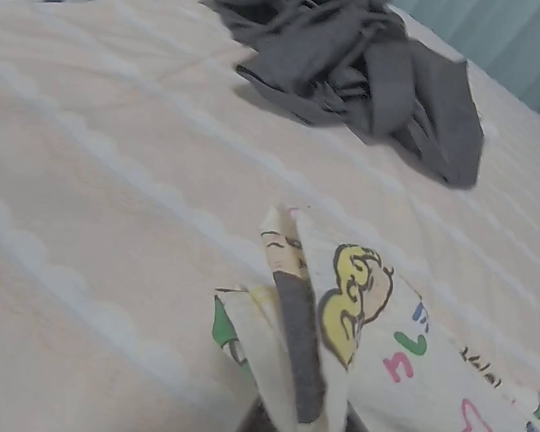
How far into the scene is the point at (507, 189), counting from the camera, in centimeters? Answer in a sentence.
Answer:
Looking through the camera, the point at (507, 189) is about 41.0 cm away.
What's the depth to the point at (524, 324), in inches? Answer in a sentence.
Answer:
The camera is separated from the point at (524, 324) by 9.9 in.
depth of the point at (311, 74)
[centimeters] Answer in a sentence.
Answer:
The point at (311, 74) lies at roughly 28.9 cm from the camera.
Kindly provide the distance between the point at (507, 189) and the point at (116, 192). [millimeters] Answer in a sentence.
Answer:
distance from the point at (507, 189) to the point at (116, 192) is roughly 481 mm
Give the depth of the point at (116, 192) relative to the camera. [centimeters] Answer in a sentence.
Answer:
The point at (116, 192) sits 18.7 cm from the camera.
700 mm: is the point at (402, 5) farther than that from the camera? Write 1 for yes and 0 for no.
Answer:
1
